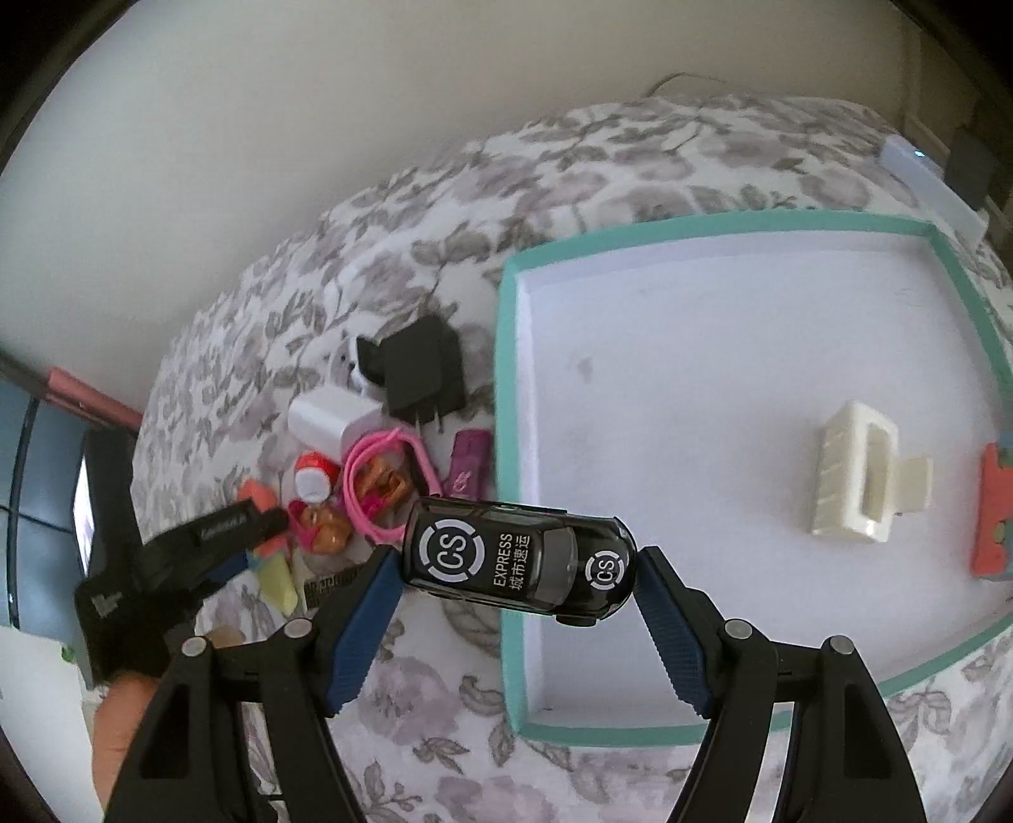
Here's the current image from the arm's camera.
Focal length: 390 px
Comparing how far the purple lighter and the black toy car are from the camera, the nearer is the black toy car.
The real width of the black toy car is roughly 3 cm.
